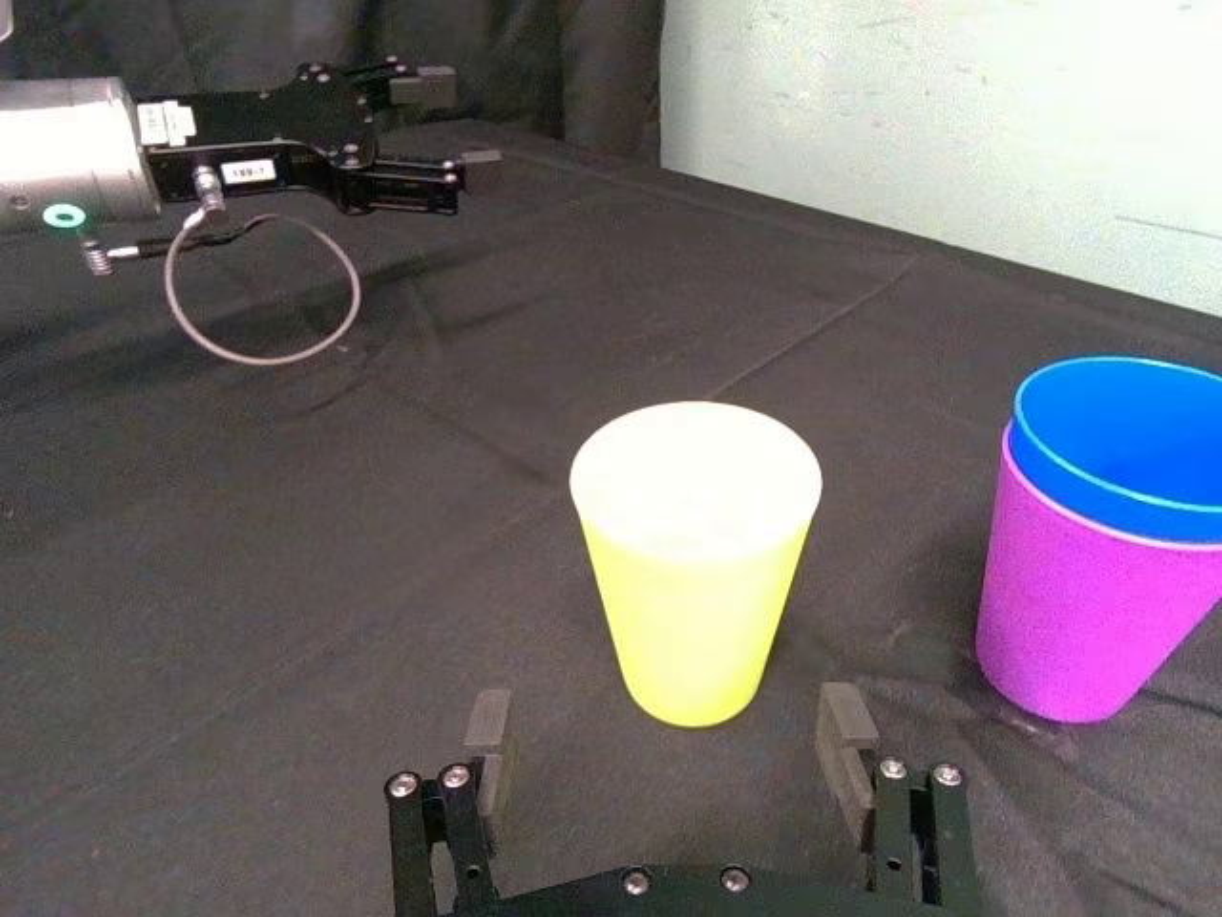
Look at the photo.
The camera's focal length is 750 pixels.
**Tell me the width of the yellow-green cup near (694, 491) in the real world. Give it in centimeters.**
Somewhere near 5.6 centimeters.

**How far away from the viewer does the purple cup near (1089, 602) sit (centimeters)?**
I'd estimate 18.5 centimeters.

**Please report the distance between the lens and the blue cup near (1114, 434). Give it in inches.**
The blue cup near (1114, 434) sits about 8.5 inches away.

